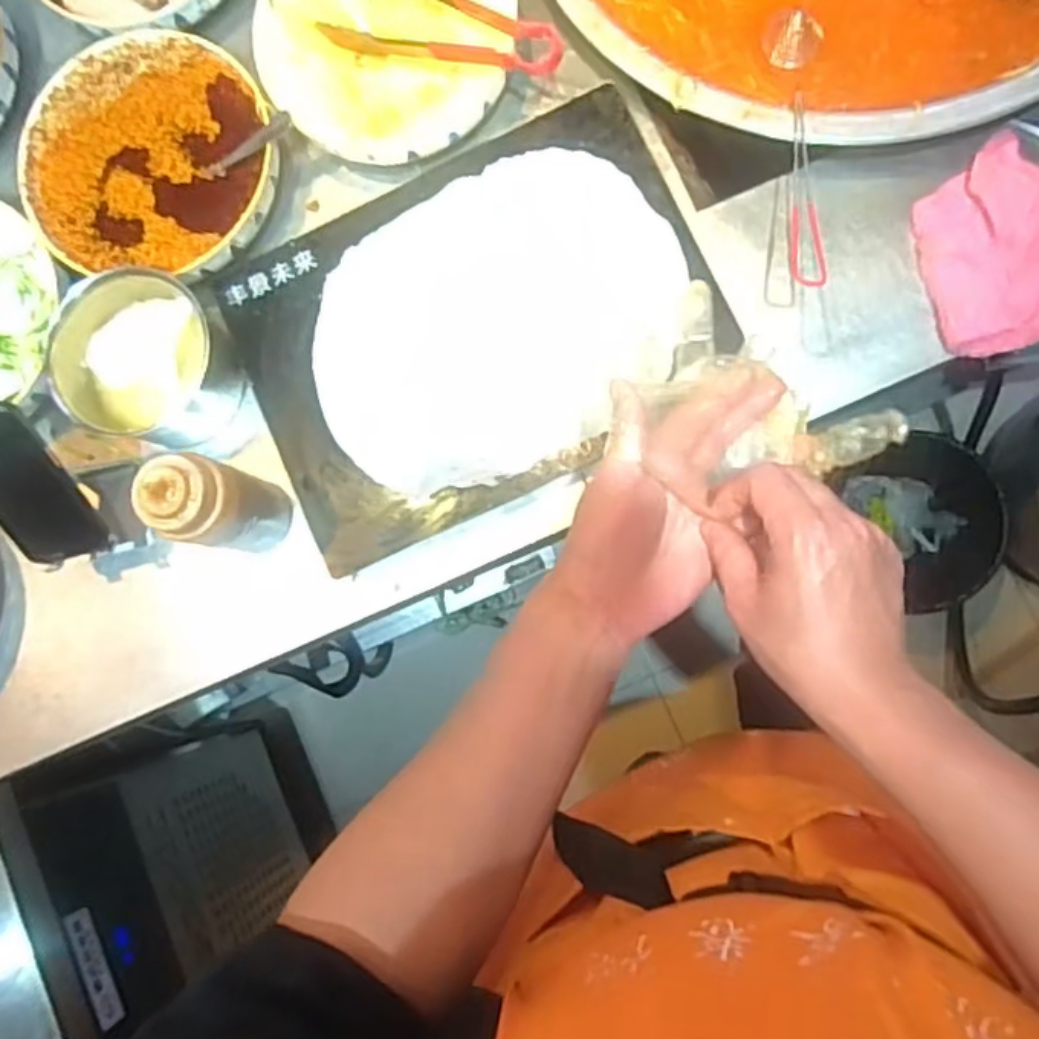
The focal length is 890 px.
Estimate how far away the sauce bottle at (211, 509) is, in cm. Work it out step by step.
Edge pixels: (130, 490), (293, 514)
Actual span ~ 13.0 cm
Span in pixels = sqrt((293 - 130)**2 + (514 - 490)**2) = 165 px
Depth = focal length * actual span / span in pixels = 890 * 13.0 / 165 = 70.1 cm
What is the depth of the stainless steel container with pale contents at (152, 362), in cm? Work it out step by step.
Edge pixels: (46, 370), (246, 372)
Actual span ~ 17.4 cm
Span in pixels = sqrt((246 - 46)**2 + (372 - 370)**2) = 200 px
Depth = focal length * actual span / span in pixels = 890 * 17.4 / 200 = 77.4 cm
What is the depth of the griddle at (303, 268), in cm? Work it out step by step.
Edge pixels: (268, 431), (688, 231)
Actual span ~ 39.9 cm
Span in pixels = sqrt((688 - 268)**2 + (431 - 231)**2) = 465 px
Depth = focal length * actual span / span in pixels = 890 * 39.9 / 465 = 76.4 cm
